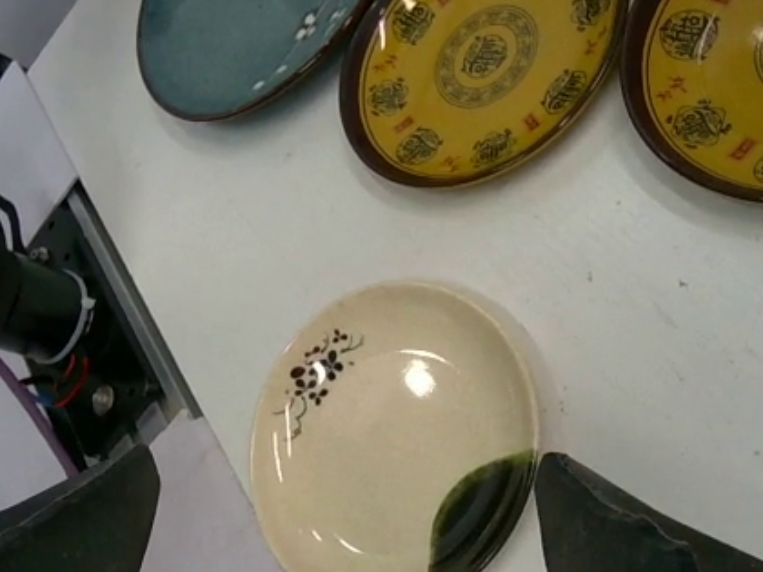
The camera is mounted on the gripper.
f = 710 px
Operator: Determine whether the blue-grey plate at pixel (238, 17) or the yellow patterned plate at pixel (489, 42) is closer to the gripper's fingertip.
Robot: The yellow patterned plate.
